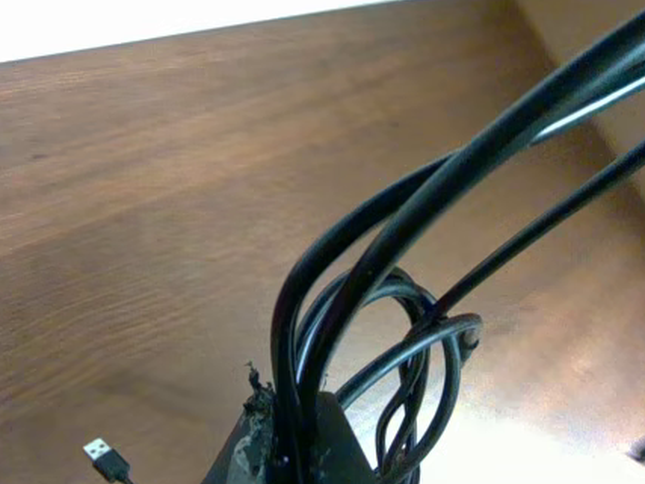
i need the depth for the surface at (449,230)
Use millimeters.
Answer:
552 millimeters.
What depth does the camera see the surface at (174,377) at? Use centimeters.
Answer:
Roughly 35.7 centimeters from the viewpoint.
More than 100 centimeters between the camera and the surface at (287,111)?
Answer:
No.
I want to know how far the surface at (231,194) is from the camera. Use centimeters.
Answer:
43.3 centimeters, roughly.
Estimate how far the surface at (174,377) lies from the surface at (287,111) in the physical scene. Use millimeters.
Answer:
Estimated: 281 millimeters.
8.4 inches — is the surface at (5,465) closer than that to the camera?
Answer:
No.
